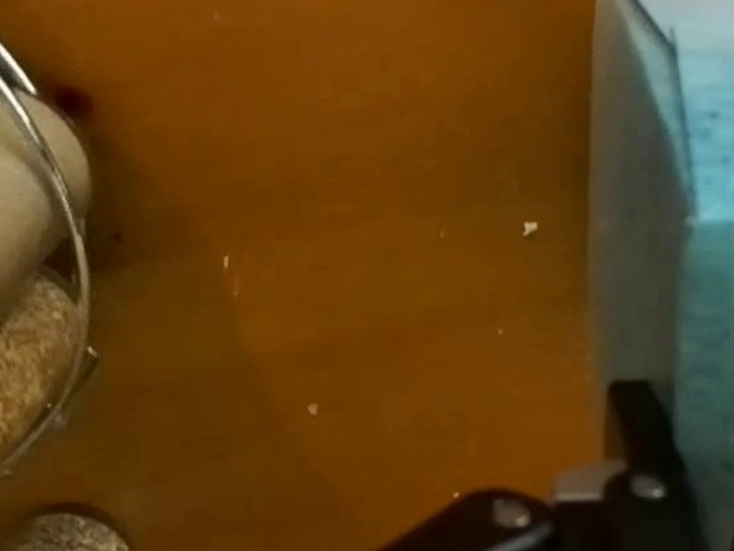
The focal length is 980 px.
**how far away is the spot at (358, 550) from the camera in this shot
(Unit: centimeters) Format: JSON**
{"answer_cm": 35.6}

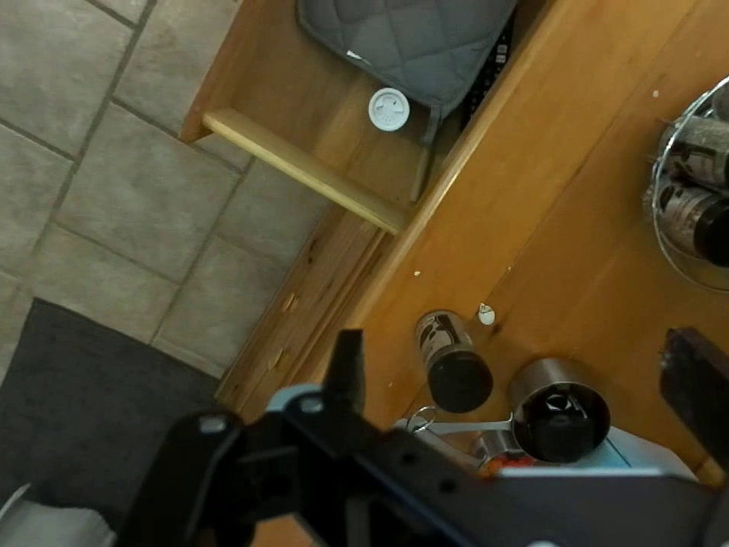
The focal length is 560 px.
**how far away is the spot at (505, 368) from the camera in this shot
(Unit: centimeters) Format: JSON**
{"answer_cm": 48.8}

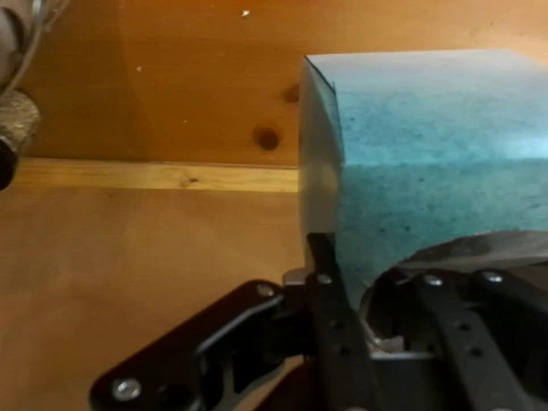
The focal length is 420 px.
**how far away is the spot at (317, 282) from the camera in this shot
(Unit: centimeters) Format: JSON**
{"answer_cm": 12.6}

